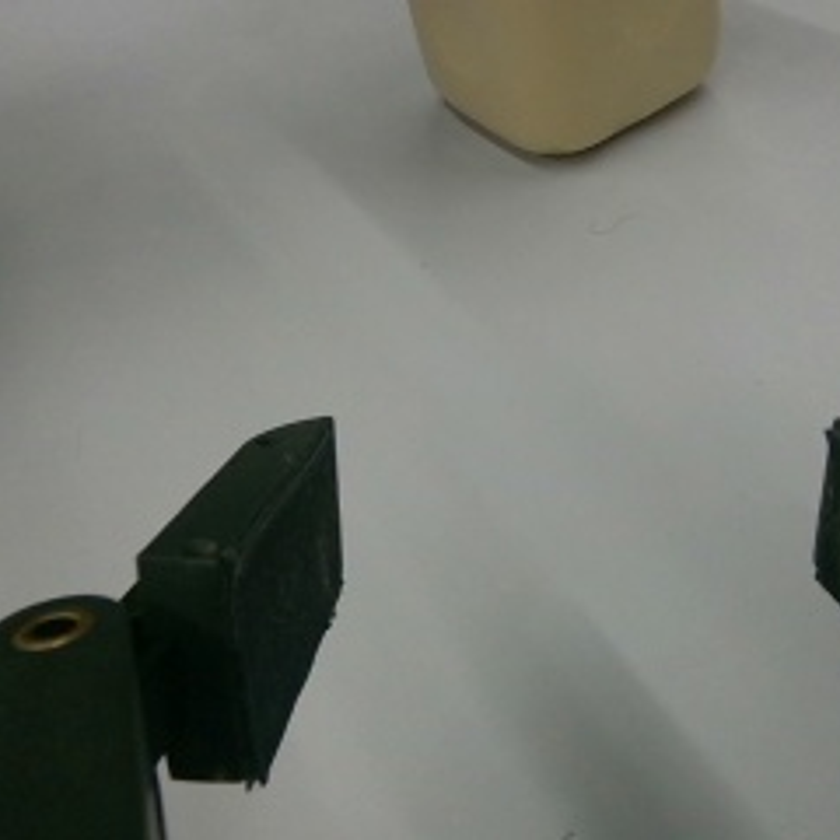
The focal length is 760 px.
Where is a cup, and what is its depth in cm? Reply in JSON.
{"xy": [568, 64], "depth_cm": 21.8}
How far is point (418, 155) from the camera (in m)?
0.267
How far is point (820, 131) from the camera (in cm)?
24.1
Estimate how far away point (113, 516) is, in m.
0.188
